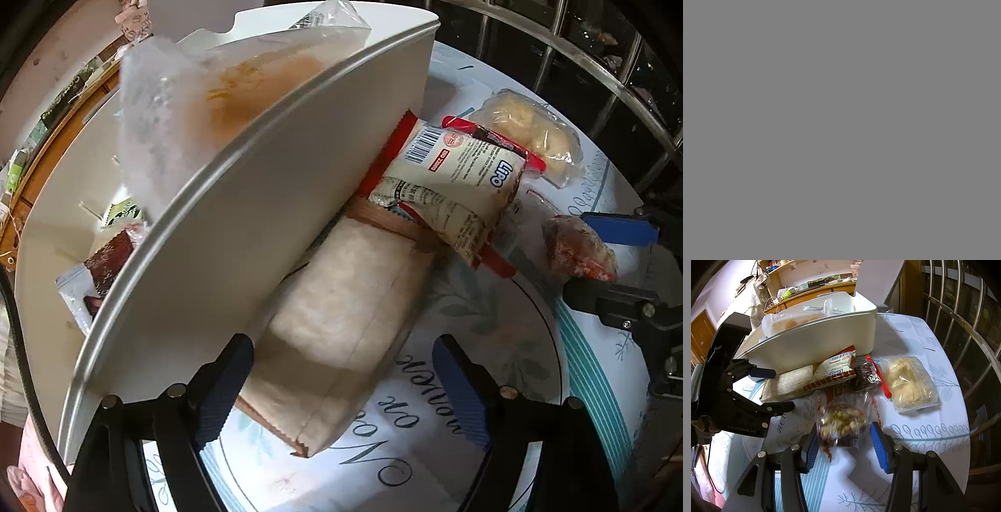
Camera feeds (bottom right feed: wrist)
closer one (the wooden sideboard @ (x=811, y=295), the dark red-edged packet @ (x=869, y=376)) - the dark red-edged packet
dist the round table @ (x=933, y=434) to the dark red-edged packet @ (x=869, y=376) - 0.12 meters
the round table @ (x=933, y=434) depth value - 0.12 meters
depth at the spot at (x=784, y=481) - 0.04 meters
